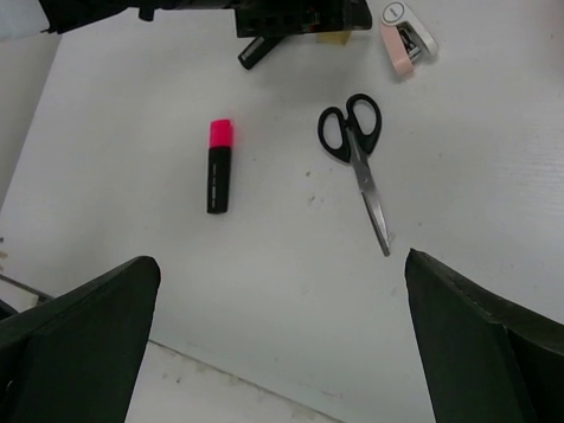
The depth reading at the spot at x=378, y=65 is 452 millimetres.
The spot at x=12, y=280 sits 676 millimetres from the camera.
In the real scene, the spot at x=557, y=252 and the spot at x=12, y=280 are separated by 681 millimetres, point to point.
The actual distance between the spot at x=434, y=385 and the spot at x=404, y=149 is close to 321 millimetres.
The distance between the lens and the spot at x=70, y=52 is 748 millimetres.
